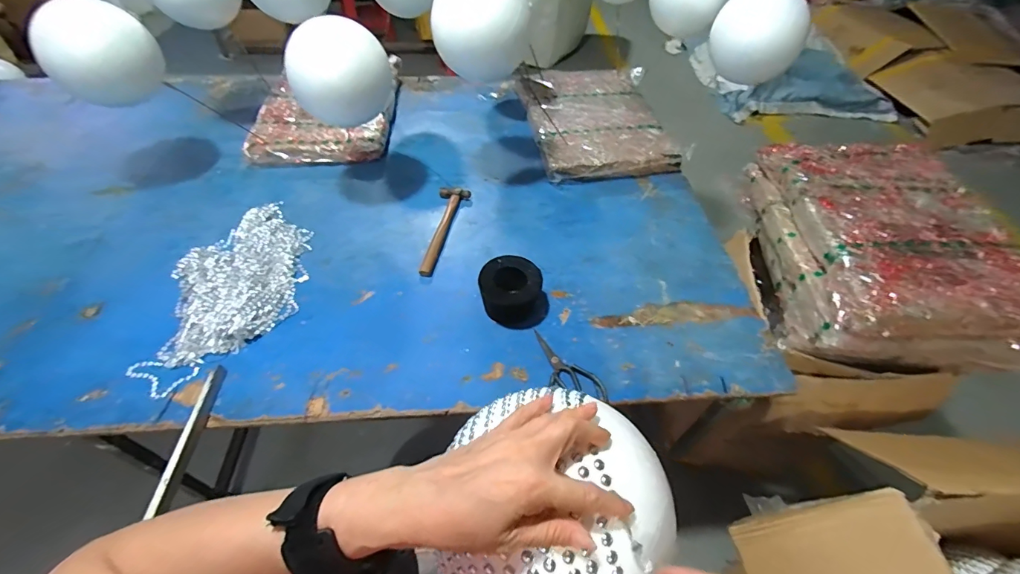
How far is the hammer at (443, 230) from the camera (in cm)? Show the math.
Edges: (453, 187), (429, 277)
Actual size across the line of sight ≈ 20.6 cm
Size in pixels = √((453 - 429)² + (277 - 187)²) = 93 px
Focal length ≈ 430 px
Distance from the camera = focal length · actual size / size in pixels = 430 · 20.6 / 93 = 95.2 cm
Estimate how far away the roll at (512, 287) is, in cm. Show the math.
Edges: (512, 255), (512, 328)
Actual size across the line of sight ≈ 13.7 cm
Size in pixels = 328 - 255 = 73 px
Distance from the camera = focal length · actual size / size in pixels = 430 · 13.7 / 73 = 80.7 cm
